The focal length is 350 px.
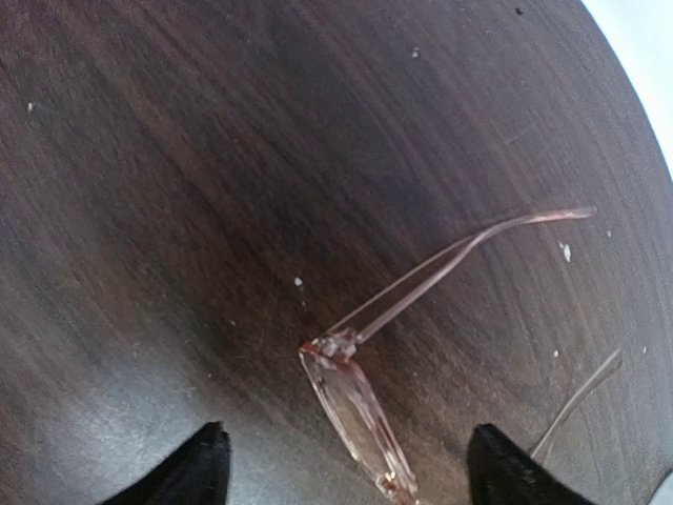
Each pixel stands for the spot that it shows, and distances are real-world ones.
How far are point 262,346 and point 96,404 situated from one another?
0.071m

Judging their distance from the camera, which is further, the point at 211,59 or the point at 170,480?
the point at 211,59

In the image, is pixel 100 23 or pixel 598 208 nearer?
pixel 100 23

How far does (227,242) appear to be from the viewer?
118 millimetres

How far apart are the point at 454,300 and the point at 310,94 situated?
102 mm

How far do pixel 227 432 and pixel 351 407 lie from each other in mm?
50

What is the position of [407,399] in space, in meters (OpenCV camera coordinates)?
(0.026, 0.057, 0.140)

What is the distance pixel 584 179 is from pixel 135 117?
225 millimetres

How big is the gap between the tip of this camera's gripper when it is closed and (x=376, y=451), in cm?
5.4

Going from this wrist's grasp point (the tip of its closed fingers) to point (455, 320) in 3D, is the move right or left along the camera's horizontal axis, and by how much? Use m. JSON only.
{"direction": "right", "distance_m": 0.046}

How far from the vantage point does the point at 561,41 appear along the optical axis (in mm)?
167

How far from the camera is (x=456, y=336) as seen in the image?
5.75 inches

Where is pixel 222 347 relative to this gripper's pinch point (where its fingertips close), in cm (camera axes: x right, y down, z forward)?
(-4.5, -2.3, 2.6)

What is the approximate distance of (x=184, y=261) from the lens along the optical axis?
0.375 ft

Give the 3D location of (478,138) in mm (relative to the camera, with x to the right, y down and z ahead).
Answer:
(61, -57, 147)

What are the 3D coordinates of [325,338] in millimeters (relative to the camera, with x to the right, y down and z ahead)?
(-8, 28, 129)

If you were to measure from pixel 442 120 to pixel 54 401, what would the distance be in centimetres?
19.9

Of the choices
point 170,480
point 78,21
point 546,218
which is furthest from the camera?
point 546,218

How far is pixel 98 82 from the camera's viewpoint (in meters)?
0.101

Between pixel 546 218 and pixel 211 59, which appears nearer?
pixel 211 59

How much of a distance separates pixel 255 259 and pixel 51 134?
97 millimetres

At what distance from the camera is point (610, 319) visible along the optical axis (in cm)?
18.3

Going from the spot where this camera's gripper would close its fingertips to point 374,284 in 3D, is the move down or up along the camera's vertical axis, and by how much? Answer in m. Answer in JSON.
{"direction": "up", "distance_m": 0.045}

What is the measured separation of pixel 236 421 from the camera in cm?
12.1

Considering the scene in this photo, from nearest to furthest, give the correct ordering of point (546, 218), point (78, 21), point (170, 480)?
point (170, 480) → point (78, 21) → point (546, 218)

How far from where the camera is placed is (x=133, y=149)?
0.107 m

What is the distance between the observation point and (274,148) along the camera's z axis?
122 millimetres
